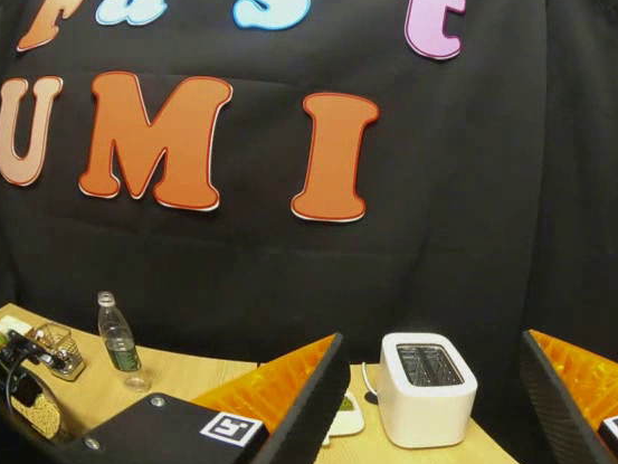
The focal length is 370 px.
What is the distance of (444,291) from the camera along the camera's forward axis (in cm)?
77.7

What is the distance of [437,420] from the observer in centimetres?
40.9

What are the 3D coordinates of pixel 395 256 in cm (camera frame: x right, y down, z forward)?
(17.8, 5.8, 75.4)

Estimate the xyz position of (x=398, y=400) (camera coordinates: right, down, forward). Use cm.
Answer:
(9.7, 24.5, 41.5)

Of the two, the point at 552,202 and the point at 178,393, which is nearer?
the point at 178,393

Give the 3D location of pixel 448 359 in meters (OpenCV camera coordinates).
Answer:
(0.192, 0.217, 0.485)

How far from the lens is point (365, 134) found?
2.318 feet

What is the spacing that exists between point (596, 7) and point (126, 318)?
57.54 inches

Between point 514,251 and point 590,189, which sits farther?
point 514,251

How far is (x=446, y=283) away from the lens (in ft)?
2.54

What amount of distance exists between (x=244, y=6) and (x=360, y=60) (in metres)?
0.29

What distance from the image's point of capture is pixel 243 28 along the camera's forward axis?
2.124ft

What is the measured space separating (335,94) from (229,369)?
667 millimetres

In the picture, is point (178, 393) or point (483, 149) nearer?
point (178, 393)

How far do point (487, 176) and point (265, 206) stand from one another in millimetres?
490

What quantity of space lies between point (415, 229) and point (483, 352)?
0.42 metres

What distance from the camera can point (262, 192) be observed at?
28.05 inches

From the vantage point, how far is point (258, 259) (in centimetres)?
73.9

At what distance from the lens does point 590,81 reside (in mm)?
624

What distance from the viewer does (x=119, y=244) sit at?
0.72 m

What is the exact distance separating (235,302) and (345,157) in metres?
0.41
